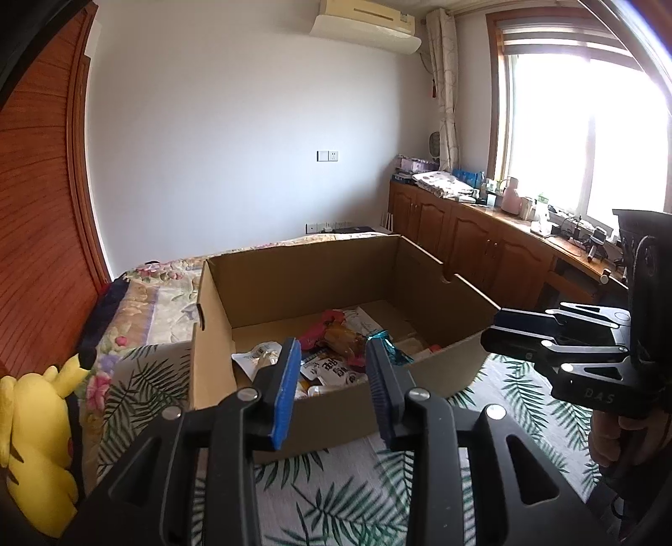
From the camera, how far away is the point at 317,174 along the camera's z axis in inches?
74.39

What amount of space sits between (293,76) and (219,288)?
6.043 ft

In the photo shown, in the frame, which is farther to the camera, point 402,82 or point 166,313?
point 402,82

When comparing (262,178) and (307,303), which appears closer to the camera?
(307,303)

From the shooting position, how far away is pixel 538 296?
39.79 inches

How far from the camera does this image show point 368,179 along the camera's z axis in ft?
6.719

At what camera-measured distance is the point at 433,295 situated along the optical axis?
344 millimetres

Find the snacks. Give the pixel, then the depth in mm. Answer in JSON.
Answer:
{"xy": [336, 340], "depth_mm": 326}

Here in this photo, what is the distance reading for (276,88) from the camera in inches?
56.75

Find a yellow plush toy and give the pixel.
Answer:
(38, 445)

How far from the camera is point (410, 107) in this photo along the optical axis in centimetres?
181.5

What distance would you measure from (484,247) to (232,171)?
1.752 meters

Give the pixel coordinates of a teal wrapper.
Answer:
[389, 342]

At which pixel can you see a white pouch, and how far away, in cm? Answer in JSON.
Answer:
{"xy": [263, 357], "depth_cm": 30.7}

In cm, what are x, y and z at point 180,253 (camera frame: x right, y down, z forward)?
(-121.8, -20.0, 177.7)

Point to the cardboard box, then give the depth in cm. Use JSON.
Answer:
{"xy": [324, 416], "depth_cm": 17.5}

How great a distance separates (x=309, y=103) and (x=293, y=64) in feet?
1.167

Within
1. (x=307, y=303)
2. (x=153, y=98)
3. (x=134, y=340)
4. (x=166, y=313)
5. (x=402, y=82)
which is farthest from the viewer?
(x=402, y=82)

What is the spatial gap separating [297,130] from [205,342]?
1857 millimetres

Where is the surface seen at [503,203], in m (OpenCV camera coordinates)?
(1.091, -0.483, 1.356)

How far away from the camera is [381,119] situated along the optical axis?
1807 millimetres

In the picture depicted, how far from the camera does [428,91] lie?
1767 millimetres
